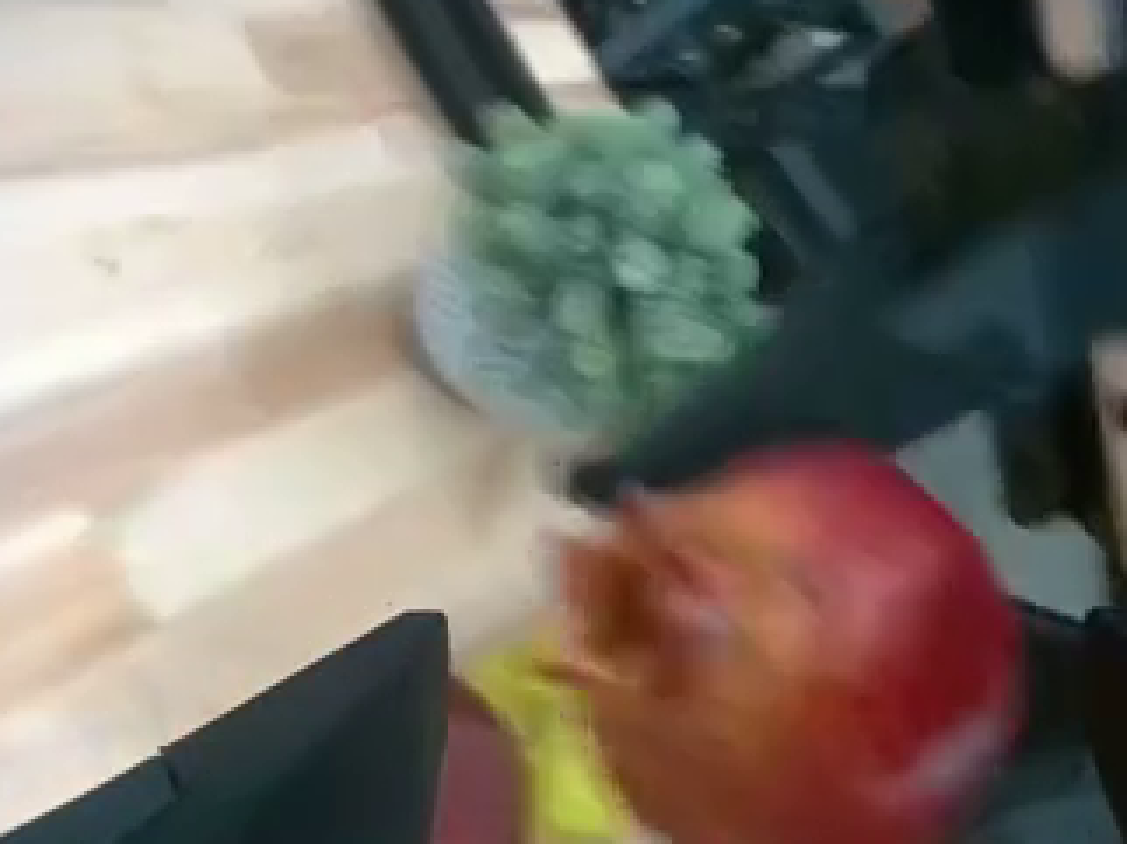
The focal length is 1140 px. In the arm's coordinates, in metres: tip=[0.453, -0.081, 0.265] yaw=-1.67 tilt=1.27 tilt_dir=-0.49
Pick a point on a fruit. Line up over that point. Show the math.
Fruit: at (792, 649)
Where the gripper would land: (784, 660)
Offset right in the picture ≈ -0.004 m
Offset up in the picture ≈ -0.002 m
Picture right, in the arm's axes = (cos(yaw), sin(yaw)) = (cos(-1.67), sin(-1.67)) = (-0.099, -0.995)
Picture up, in the arm's axes = (-sin(yaw), cos(yaw)) = (0.995, -0.099)
Move = offset right * picture right + offset up * picture up = -0.004 * (-0.099, -0.995) + (-0.002) * (0.995, -0.099) = (-0.002, 0.004) m
New position = tip + move = (0.453, -0.081) + (-0.002, 0.004) = (0.451, -0.077) m
Distance to move = sqrt((-0.002)^2 + 0.004^2) = 0.004 m
Lined up before moving (within 0.02 m)? 0.004 < 0.02, so yes
